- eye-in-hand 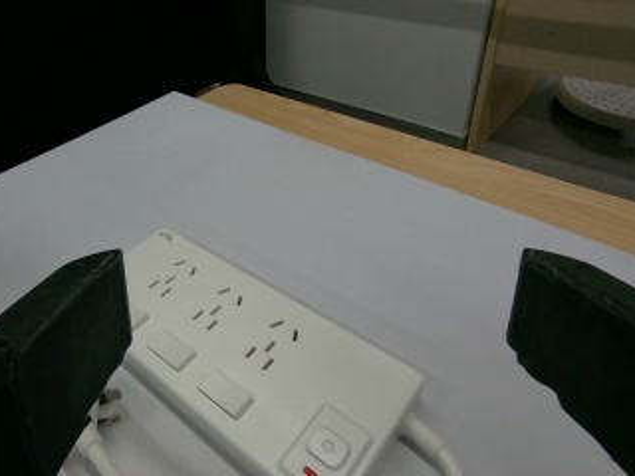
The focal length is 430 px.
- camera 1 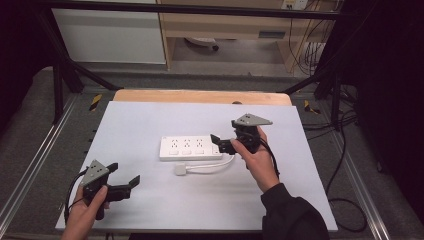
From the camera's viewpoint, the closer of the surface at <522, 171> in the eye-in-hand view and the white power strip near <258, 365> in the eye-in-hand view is the white power strip near <258, 365> in the eye-in-hand view.
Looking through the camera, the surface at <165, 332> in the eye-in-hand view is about 24.6 cm away.
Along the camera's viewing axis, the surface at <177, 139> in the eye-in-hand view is 47.1 cm out.
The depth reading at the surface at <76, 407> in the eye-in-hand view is 7.0 cm.
